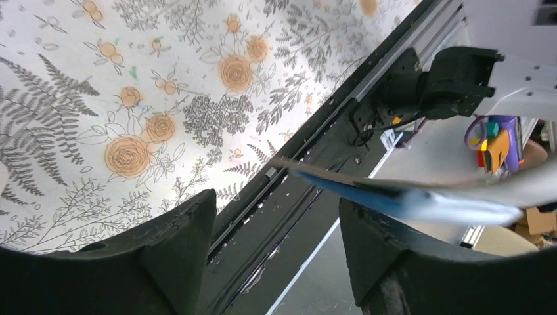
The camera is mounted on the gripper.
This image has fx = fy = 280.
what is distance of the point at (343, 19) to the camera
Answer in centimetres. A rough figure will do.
41

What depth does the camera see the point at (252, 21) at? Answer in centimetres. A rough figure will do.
33

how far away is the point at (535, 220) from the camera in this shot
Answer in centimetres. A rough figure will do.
250

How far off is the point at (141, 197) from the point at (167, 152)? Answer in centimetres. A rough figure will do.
5

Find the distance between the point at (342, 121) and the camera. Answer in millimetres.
427

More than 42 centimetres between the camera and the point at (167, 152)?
No

